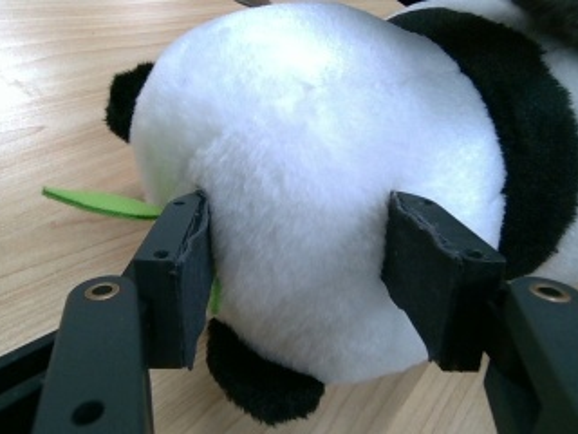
(1) distance from camera to the panda at <327, 163> (centimeters)? Number only.
Solution: 9.0
(2) Which is nearer to us in this shot, point <544, 210> or point <329, 232>?
Solution: point <329, 232>
(3) How distant is point <376, 339> from the panda at <327, 163> (centimeters)? Number only.
Solution: 4.5
(4) Give me the range from the camera to point <91, 47>. Use centimeters. Number only.
Solution: 24.1
